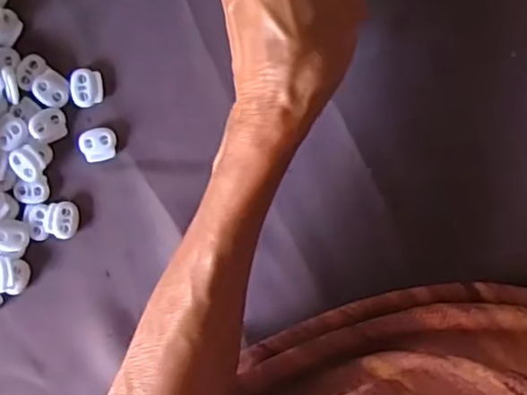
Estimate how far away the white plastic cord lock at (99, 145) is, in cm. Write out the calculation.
Edges: (77, 144), (117, 144)
Real size ≈ 2.4 cm
Size in the image = 117 - 77 = 40 px
Focal length ≈ 640 px
Distance from the camera = focal length · real size / size in the image = 640 · 2.4 / 40 = 38.4 cm
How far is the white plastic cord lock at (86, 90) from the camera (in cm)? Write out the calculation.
Edges: (86, 68), (86, 108)
Real size ≈ 2.4 cm
Size in the image = 108 - 68 = 40 px
Distance from the camera = focal length · real size / size in the image = 640 · 2.4 / 40 = 38.4 cm
